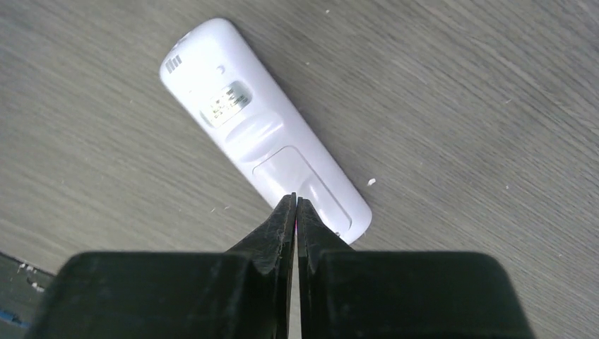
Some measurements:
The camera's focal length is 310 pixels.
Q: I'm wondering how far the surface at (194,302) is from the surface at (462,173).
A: 18.3 centimeters
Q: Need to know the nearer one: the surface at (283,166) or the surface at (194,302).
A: the surface at (194,302)
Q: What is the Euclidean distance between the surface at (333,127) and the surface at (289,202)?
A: 5.8 centimeters
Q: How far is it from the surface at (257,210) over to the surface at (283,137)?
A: 6.2 centimeters
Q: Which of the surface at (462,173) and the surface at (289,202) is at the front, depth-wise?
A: the surface at (289,202)
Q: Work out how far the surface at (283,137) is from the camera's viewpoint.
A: 15.3 centimeters
